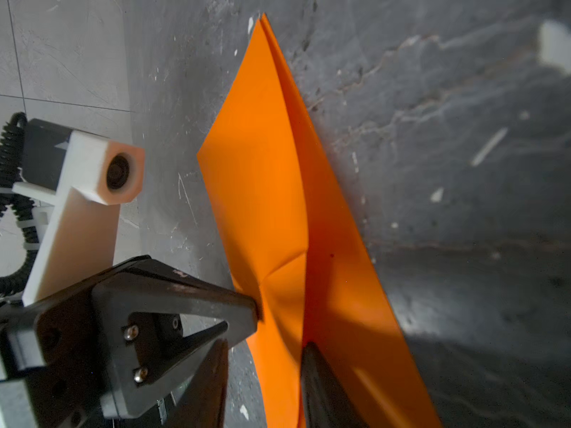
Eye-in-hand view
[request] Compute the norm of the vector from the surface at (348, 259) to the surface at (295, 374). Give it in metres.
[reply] Around 0.059 m.
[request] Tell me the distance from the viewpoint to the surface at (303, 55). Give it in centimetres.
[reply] Around 9.1 cm.
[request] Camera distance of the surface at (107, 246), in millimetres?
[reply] Around 140 mm.
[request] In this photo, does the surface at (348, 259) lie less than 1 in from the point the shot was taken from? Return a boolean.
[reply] False
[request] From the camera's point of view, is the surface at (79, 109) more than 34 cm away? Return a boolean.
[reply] True
